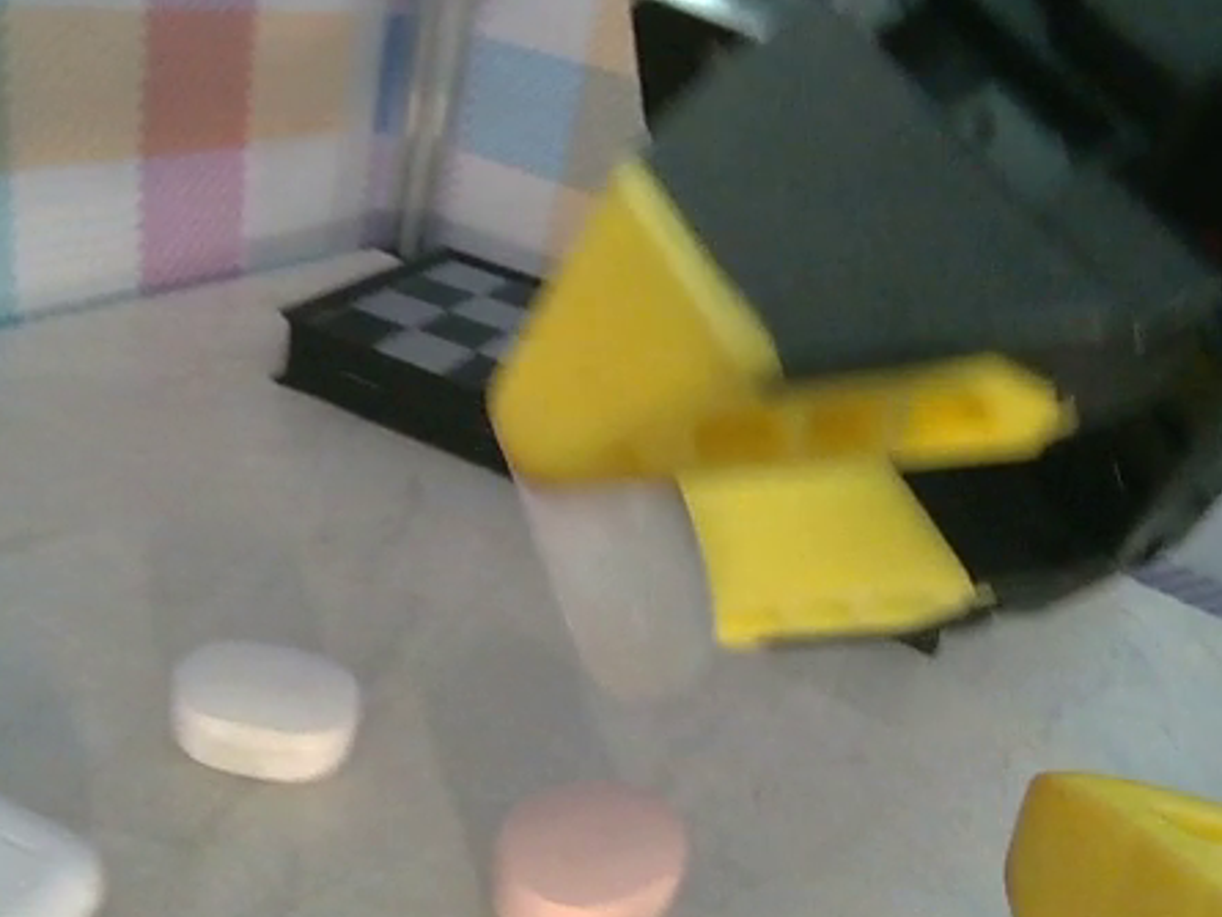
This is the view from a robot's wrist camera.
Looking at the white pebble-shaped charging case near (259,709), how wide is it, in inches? I'd say 2.2 inches.
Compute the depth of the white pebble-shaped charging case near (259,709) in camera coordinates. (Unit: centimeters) Close to 33.1 centimeters.
